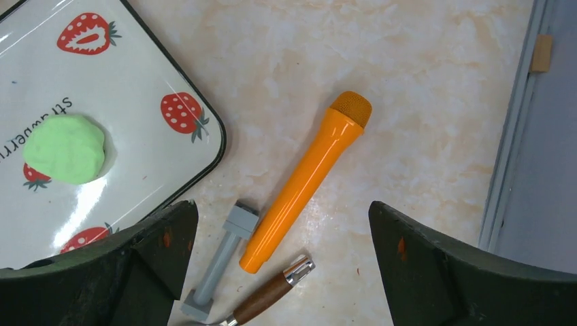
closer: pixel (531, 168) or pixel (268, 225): pixel (268, 225)
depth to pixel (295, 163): 36 centimeters
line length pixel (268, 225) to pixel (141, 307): 24 centimeters
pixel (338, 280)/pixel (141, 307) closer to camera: pixel (141, 307)
